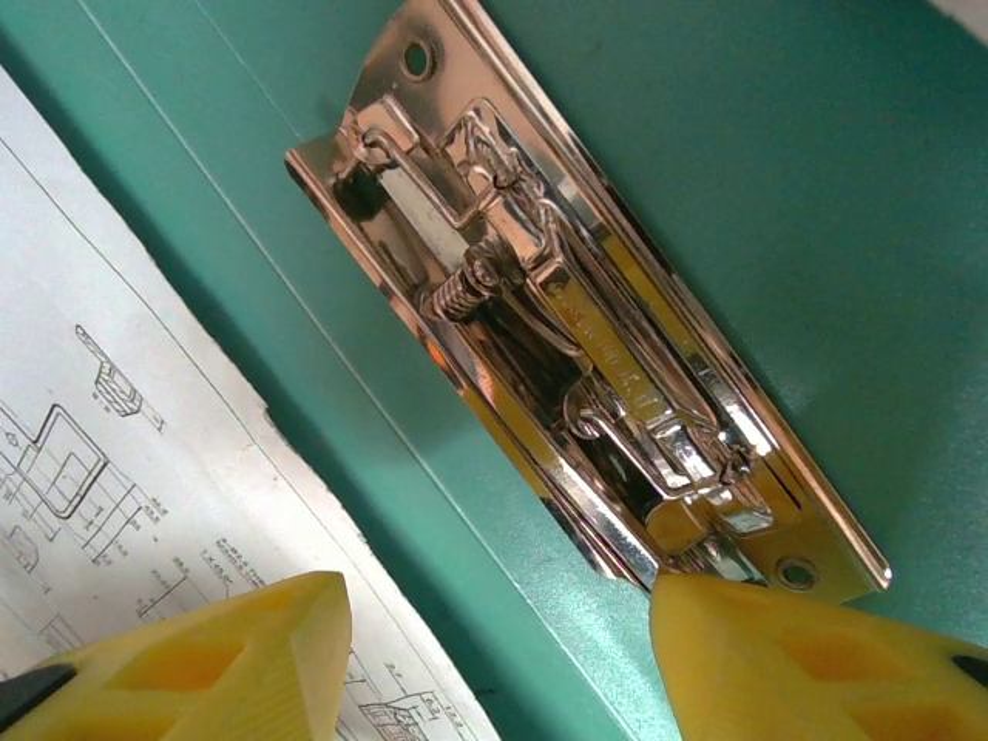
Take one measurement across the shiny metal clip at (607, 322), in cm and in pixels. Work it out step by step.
Physical size: about 3.6 cm
Edges: (479, 417), (677, 272)
Apparent size = sqrt((677 - 479)^2 + (417 - 272)^2) = 245 px
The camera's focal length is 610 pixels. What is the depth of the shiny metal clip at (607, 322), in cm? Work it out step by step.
Distance from the camera = focal length * physical size / apparent size = 610 * 3.6 / 245 = 9.0 cm
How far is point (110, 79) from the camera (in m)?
0.108
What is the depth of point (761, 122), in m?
0.069
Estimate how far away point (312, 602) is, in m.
0.079
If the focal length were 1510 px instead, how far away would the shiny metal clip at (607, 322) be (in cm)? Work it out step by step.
Distance from the camera = focal length * physical size / apparent size = 1510 * 3.6 / 245 = 22.2 cm
